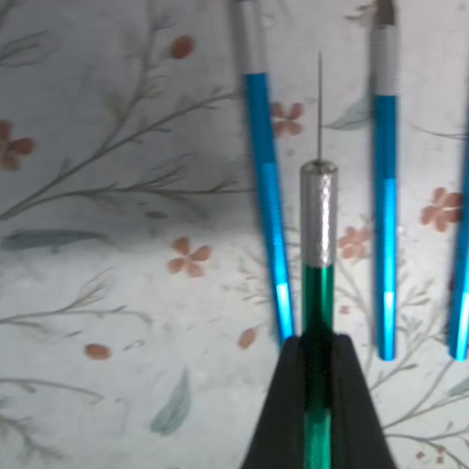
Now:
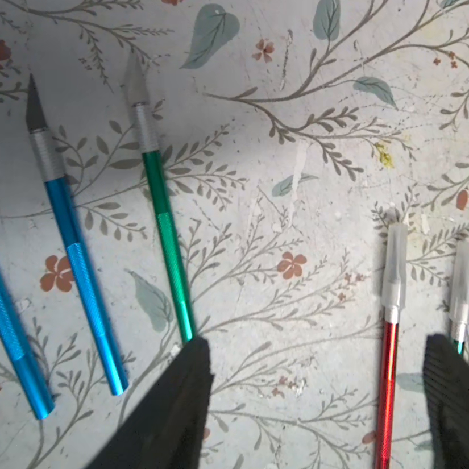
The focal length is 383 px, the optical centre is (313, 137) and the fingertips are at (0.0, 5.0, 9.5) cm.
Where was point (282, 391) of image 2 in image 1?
out of view
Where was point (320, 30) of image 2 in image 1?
out of view
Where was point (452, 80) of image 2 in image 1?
out of view
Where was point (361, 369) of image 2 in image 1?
out of view
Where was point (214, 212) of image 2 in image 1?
out of view
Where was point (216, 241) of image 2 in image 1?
out of view
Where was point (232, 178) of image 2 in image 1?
out of view
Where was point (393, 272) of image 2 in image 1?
out of view
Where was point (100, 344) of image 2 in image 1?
[461, 298]
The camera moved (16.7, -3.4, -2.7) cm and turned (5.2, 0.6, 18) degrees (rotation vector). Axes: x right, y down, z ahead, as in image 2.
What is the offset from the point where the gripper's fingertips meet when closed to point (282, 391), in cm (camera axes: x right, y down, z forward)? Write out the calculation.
Same point in image 1: out of view, so can't triangulate
Depth ≈ 19.4 cm
Right of the camera ≈ -1.5 cm
Down from the camera ≈ 12.1 cm
From the fingertips = (right, down, depth) - fingertips = (-1.5, 12.1, 19.4) - (0.0, 5.0, 9.5) = (-1.5, 7.1, 9.9) cm
If I closed now, would that point be between the fingertips? no
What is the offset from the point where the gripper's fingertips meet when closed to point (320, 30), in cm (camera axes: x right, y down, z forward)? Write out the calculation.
Same point in image 1: out of view, so can't triangulate
Depth ≈ 19.6 cm
Right of the camera ≈ 0.4 cm
Down from the camera ≈ -5.1 cm
From the fingertips = (right, down, depth) - fingertips = (0.4, -5.1, 19.6) - (0.0, 5.0, 9.5) = (0.4, -10.1, 10.1) cm
If I closed now, would that point be between the fingertips? no
